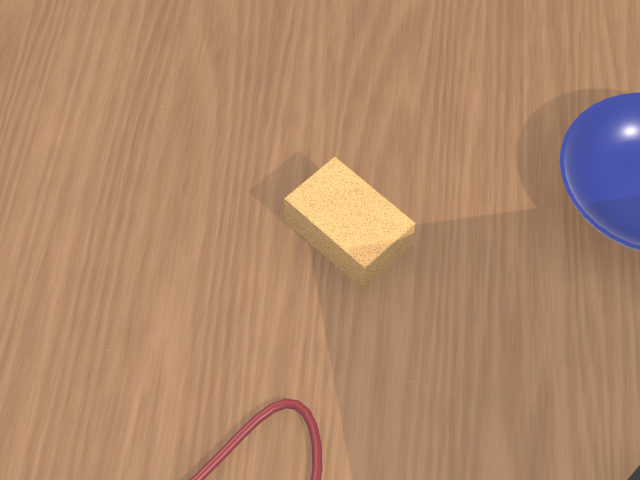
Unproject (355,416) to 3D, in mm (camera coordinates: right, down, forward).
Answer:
(22, 107, 652)

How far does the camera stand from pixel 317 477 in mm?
627

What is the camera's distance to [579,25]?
810mm

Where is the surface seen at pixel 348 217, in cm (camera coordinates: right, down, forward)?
(1.8, -1.4, 68.8)

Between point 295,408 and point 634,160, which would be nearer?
point 295,408

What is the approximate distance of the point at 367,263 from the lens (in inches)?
26.42

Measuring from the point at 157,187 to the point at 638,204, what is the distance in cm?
32.7

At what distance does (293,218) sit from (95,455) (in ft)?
0.643

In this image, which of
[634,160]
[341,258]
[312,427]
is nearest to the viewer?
[312,427]

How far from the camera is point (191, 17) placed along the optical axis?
2.657 feet

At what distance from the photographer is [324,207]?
691 millimetres

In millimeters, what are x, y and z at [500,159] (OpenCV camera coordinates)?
(126, -56, 748)

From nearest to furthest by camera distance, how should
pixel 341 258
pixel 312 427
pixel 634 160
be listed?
pixel 312 427 < pixel 341 258 < pixel 634 160

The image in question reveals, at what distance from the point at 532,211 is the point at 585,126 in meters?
0.070

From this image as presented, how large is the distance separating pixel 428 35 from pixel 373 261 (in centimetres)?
21.7

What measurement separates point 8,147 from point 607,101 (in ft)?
1.366

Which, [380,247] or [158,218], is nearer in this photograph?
[380,247]

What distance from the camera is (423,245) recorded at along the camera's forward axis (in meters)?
0.713

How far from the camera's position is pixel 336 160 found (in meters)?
0.710

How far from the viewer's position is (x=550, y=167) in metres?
0.745

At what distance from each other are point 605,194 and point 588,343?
4.41 inches

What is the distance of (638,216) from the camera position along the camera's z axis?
721mm

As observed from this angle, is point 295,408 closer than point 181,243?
Yes
